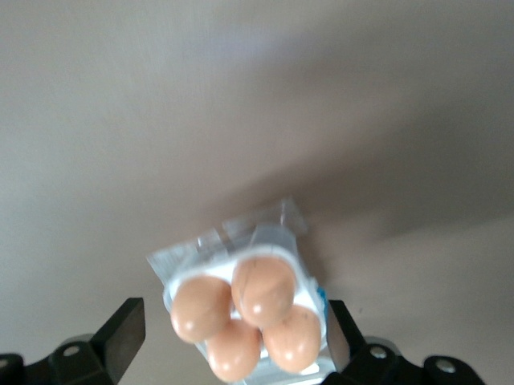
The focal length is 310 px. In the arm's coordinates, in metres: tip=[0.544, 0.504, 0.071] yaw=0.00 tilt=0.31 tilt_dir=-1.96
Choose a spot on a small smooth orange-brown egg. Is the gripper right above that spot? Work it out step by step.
Small smooth orange-brown egg: pixel (234, 348)
Spot straight below the gripper: (247, 270)
Error right in the image ≈ -0.010 m
Error up in the image ≈ -0.065 m
Image right, in the arm's axes = (cos(yaw), sin(yaw)) = (cos(0.00), sin(0.00)) = (1.000, 0.000)
Image up, in the arm's axes = (-sin(yaw), cos(yaw)) = (0.000, 1.000)
Move = error right * image right + error up * image up = -0.010 * (1.000, 0.000) + (-0.065) * (0.000, 1.000) = (-0.010, -0.065) m
Target = tip + move = (0.544, 0.504) + (-0.010, -0.065) = (0.534, 0.439) m
Length of the move = sqrt((-0.010)^2 + (-0.065)^2) = 0.066 m
Lined up (within 0.02 m)? 0.066 >= 0.02, so no
